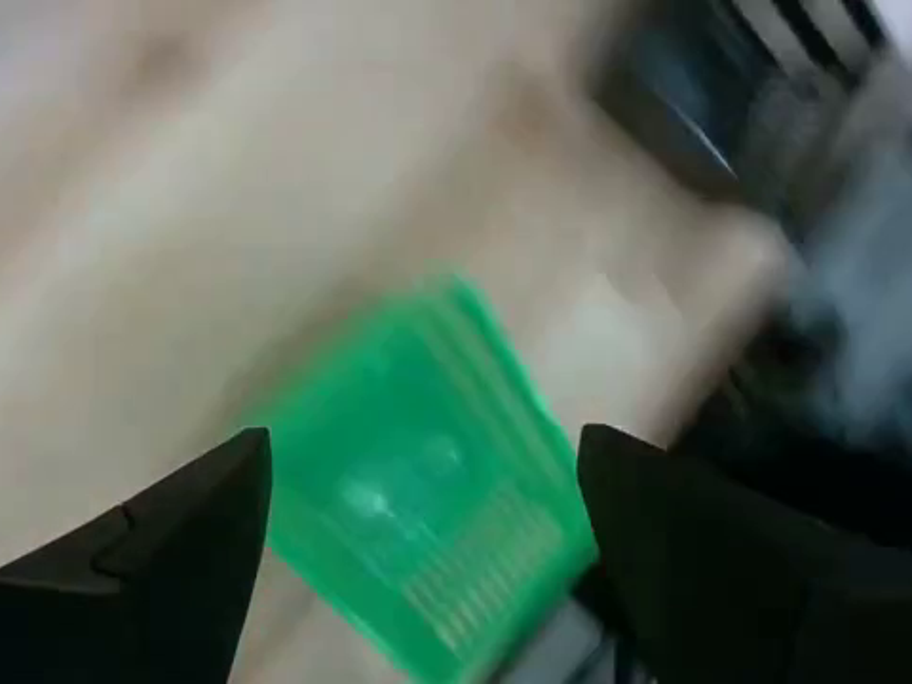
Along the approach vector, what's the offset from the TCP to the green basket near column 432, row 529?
It's 16.6 centimeters.
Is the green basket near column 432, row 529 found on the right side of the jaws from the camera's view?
yes
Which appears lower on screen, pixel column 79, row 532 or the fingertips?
Pixel column 79, row 532 is lower in the photo.
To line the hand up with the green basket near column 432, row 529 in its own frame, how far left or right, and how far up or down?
It's 2.1 centimeters to the right and 13.8 centimeters down.
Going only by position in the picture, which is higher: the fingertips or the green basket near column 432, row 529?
The fingertips are higher in the picture.
